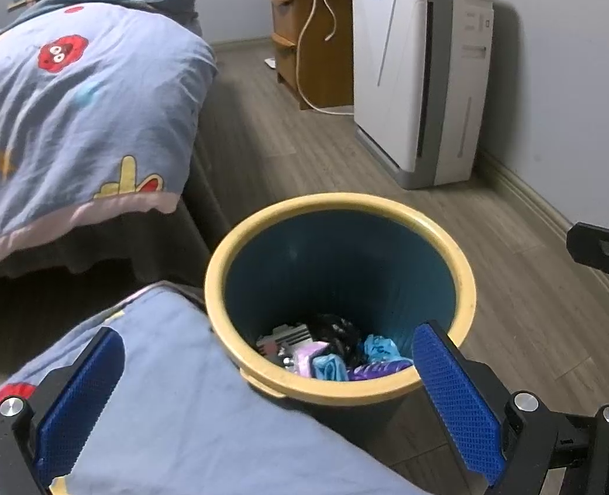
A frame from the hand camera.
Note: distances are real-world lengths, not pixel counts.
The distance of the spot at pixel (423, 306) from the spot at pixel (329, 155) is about 75.2 cm.
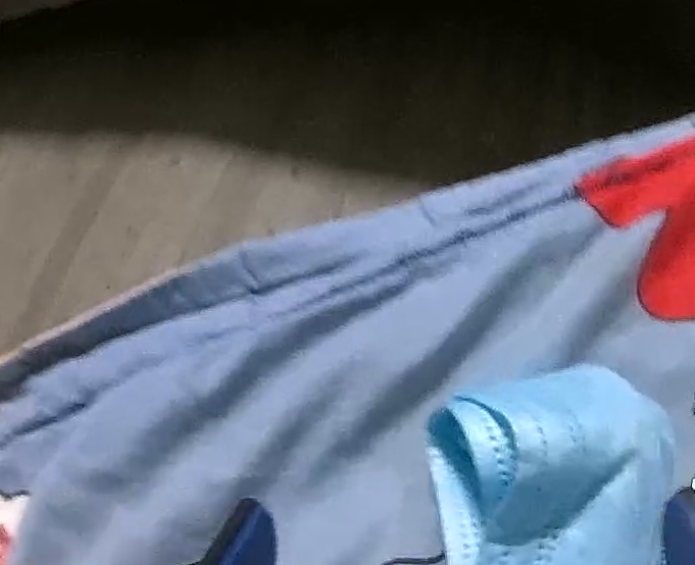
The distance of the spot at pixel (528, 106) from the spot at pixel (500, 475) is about 49.4 cm.
